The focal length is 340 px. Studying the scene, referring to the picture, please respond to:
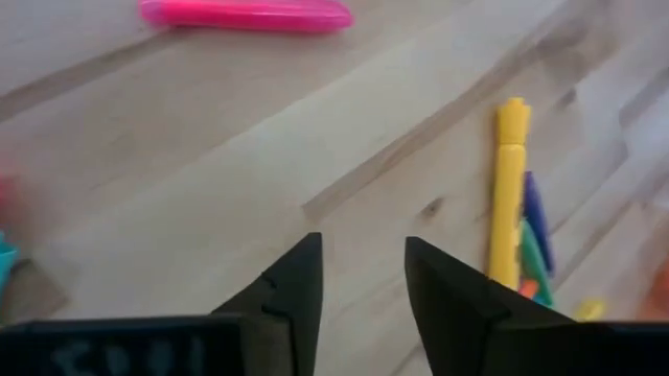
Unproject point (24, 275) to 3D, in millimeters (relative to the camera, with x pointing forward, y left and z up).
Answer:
(117, 109, -29)

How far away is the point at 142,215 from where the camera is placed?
130 millimetres

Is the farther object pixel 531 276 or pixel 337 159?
pixel 531 276

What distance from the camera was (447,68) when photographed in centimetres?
19.0

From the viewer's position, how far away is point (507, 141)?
0.211 meters

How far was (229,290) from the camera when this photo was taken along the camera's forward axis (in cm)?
14.7

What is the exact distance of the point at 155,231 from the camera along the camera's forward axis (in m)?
0.133

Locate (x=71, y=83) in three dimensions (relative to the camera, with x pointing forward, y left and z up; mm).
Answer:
(118, 93, 39)

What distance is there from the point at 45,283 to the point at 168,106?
0.254 feet

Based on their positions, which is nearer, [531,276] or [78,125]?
[78,125]

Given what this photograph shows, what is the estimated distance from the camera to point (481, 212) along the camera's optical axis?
21.1cm

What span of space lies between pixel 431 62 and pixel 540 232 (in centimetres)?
14.0

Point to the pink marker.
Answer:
(248, 14)

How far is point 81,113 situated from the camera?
0.391ft

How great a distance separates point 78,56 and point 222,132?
0.054 metres

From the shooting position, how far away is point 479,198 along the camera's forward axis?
209 mm

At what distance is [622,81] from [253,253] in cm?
31.8

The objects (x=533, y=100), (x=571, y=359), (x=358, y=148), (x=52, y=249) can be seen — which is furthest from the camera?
(x=533, y=100)
